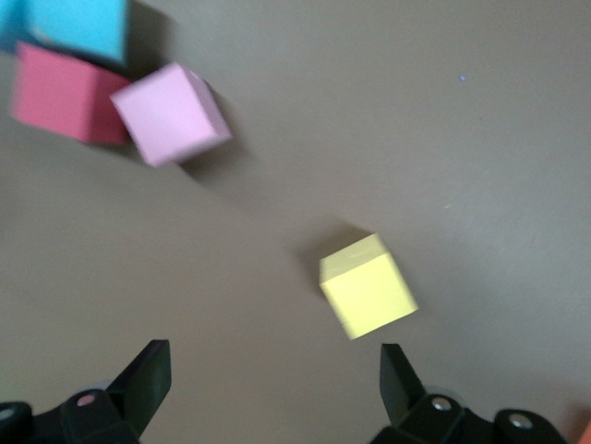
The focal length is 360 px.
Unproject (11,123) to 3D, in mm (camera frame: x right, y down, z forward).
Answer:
(-282, -101, 350)

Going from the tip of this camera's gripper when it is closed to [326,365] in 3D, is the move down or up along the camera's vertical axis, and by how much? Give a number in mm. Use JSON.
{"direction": "down", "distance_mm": 92}

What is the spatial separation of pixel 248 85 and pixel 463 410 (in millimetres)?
307

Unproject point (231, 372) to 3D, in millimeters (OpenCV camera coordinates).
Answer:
(-75, 164, 400)

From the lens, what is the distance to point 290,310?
38.0cm

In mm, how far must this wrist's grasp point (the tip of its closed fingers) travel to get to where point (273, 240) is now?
205

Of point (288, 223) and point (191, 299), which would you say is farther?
point (191, 299)

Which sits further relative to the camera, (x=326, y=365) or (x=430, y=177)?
(x=326, y=365)

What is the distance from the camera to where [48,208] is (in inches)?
14.44

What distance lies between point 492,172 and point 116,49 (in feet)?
1.131

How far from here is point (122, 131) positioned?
1.120 ft

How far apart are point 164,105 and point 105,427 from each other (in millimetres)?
248

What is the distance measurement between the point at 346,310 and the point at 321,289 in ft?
0.225

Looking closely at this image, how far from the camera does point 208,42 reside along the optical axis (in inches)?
12.76

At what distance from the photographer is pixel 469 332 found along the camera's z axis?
0.377 meters

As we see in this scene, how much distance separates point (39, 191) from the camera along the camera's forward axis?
36.3 cm

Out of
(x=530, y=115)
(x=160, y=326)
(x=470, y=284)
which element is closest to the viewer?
(x=530, y=115)

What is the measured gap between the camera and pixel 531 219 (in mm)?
347

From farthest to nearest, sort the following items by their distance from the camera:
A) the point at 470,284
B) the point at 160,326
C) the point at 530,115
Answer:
the point at 160,326 → the point at 470,284 → the point at 530,115

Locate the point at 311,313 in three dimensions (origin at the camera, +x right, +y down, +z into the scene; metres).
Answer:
(0.014, 0.092, 0.380)

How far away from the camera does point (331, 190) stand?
349 mm

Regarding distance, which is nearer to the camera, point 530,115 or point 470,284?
point 530,115

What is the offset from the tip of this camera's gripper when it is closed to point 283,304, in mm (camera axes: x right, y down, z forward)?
(-6, 21, 215)

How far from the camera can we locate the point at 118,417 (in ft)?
0.301

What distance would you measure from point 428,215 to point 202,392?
0.317 metres

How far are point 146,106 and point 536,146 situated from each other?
1.136 feet

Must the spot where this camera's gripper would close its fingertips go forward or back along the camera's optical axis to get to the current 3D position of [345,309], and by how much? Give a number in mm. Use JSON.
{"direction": "forward", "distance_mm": 143}
